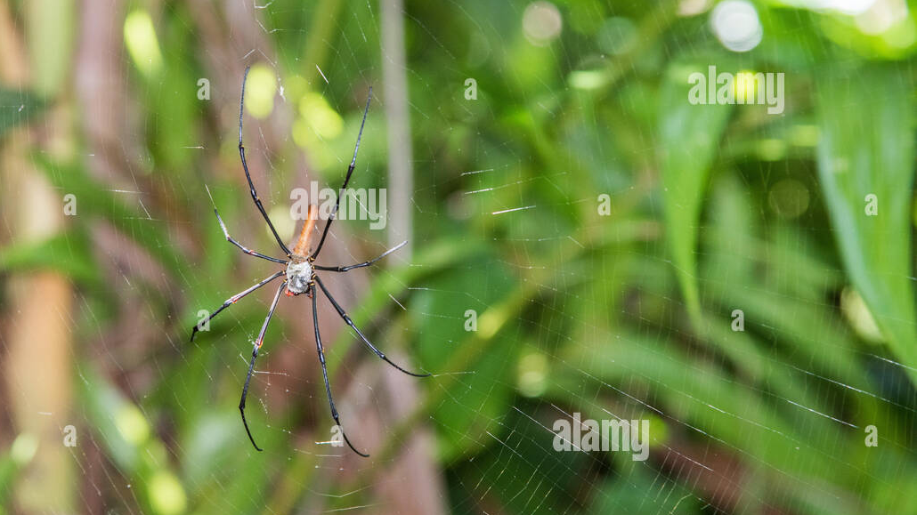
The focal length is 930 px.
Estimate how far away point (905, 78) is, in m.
0.581
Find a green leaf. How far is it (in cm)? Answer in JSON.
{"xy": [686, 167], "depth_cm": 57.6}
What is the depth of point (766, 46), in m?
0.605
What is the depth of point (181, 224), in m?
0.772
